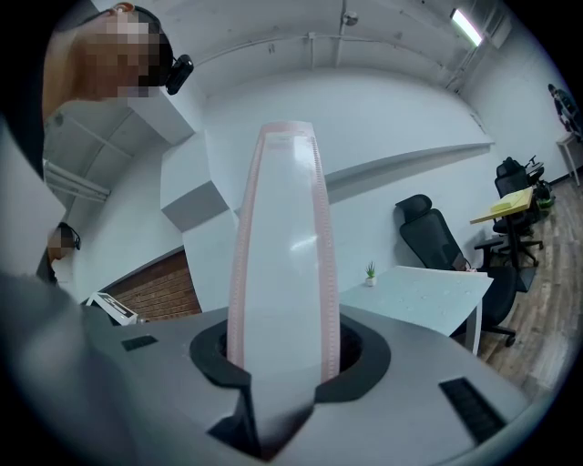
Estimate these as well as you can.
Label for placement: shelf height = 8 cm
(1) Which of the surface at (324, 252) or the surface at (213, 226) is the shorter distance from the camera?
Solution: The surface at (324, 252).
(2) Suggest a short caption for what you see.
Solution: A fisheye view of a bright office with desks, black chairs and people at the edges.
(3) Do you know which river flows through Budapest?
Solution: The Danube
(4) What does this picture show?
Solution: It shows a wide-angle view of a white-walled room with desks and black office chairs, with a tall pale strip with pinkish edges standing up in the middle of the foreground.
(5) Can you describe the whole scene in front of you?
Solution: I'm looking through a fisheye lens at an office-like room with white walls, a wood-look floor and a bright ceiling light. A pale upright piece with pinkish edges rises from a grey and black mount in the foreground, with a light-topped table, a small green plant and black chairs behind it. People are visible on the left, and another person is at the far right.
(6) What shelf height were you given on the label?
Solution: The shelf height on the label is 8 cm.
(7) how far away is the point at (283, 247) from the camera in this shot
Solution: 76 mm.
